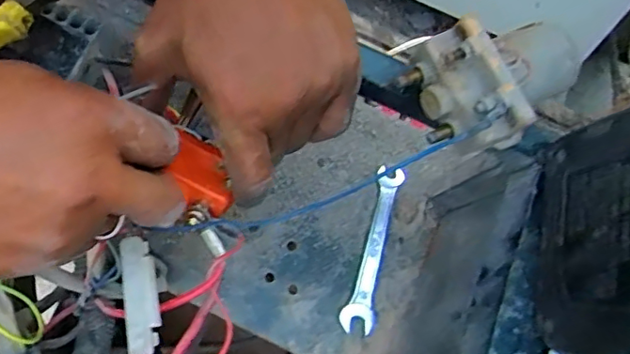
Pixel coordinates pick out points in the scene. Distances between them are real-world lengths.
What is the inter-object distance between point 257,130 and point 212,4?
0.062 metres

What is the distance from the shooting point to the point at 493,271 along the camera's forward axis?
298 mm

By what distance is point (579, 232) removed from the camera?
0.867 feet

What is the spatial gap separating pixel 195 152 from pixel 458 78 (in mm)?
135

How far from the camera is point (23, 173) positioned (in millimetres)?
179

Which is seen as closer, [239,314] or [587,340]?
[587,340]

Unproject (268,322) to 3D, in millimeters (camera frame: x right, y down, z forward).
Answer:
(-33, 98, 380)

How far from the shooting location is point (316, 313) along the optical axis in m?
0.389

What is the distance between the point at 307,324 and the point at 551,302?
0.167 metres

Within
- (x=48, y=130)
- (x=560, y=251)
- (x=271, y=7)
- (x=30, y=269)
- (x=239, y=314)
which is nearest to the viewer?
(x=48, y=130)

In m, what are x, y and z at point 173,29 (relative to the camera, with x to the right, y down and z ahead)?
(-0.068, -0.070, 0.252)

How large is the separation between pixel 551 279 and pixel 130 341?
194 mm

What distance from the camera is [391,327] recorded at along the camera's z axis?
1.292ft

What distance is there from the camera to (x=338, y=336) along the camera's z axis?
0.387 m

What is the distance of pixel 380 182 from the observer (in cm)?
41.8

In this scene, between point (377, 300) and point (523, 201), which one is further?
point (377, 300)

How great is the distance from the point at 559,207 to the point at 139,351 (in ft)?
0.678

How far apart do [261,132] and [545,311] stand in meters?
0.151

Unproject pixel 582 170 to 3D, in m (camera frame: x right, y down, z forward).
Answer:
(0.120, -0.004, 0.273)

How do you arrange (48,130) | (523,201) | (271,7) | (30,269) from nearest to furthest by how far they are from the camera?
(48,130) < (30,269) < (271,7) < (523,201)

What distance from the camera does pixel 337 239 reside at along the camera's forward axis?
15.90 inches

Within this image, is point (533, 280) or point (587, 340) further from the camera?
point (533, 280)

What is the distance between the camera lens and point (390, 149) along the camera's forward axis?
42.6 cm
